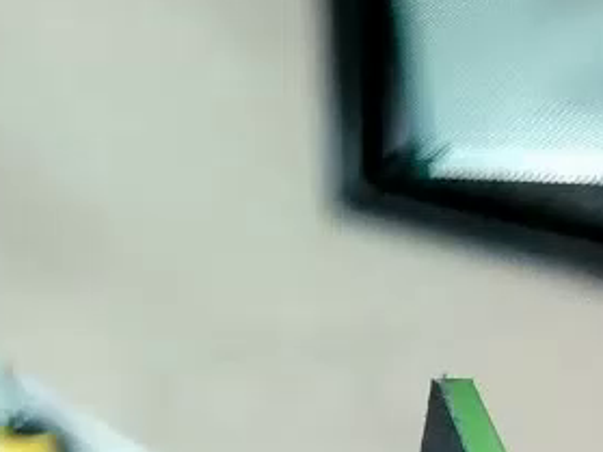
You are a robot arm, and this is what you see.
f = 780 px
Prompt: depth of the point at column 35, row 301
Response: 17.6 in

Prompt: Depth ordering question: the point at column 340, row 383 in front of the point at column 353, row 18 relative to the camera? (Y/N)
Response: N

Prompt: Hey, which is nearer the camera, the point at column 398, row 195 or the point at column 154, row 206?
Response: the point at column 398, row 195

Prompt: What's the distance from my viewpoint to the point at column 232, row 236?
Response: 13.2 in

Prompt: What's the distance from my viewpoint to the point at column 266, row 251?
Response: 12.9 in

